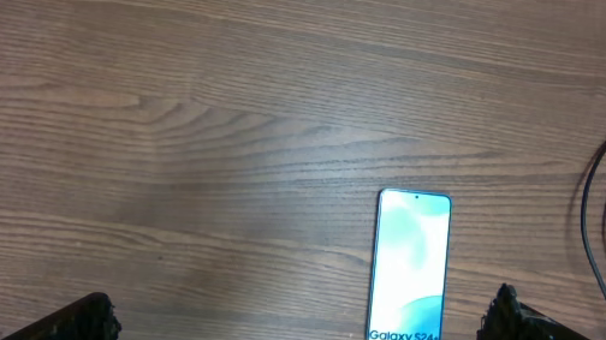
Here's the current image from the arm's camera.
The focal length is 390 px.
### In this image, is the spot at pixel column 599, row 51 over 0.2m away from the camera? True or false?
true

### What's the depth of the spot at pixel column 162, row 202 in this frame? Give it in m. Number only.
0.373

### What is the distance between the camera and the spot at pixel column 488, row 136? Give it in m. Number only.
0.415

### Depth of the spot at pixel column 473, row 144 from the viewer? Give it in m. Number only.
0.412

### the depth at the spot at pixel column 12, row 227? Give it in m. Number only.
0.357

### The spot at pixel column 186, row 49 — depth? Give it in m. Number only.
0.387

